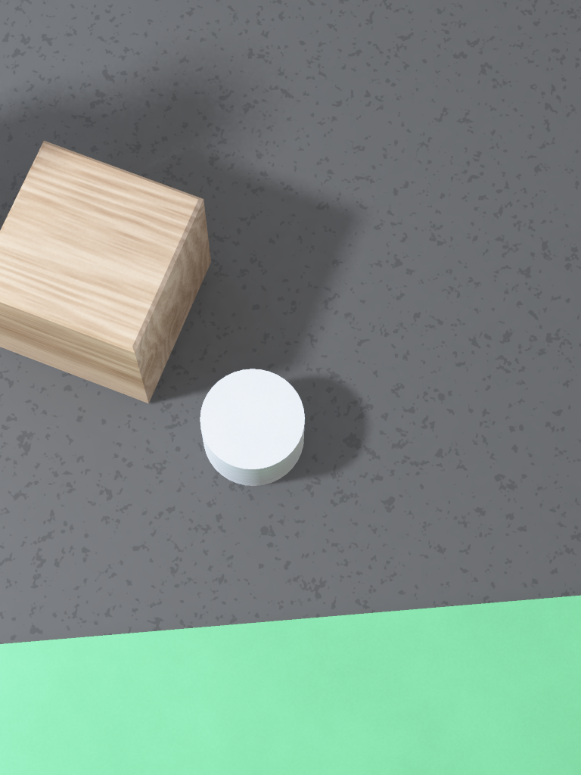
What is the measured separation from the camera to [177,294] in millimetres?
577

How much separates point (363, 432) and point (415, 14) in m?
0.174

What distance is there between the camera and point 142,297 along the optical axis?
548 mm

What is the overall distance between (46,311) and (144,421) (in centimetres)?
7.0

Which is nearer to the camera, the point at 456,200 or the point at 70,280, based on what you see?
the point at 70,280

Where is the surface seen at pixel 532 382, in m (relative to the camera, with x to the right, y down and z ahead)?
(0.089, -0.002, 0.603)

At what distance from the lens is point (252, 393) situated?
1.891 ft

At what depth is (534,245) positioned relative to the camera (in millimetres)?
619

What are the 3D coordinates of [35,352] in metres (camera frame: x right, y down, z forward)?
(-0.093, -0.013, 0.593)

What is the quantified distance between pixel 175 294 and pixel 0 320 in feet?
0.203

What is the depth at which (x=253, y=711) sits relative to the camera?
1.852ft

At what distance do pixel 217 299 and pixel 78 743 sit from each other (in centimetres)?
17.0

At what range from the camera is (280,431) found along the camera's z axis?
22.53 inches

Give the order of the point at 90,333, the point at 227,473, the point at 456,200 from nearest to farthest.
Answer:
the point at 90,333 → the point at 227,473 → the point at 456,200

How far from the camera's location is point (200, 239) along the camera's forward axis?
0.582m

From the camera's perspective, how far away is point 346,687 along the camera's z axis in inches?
22.32
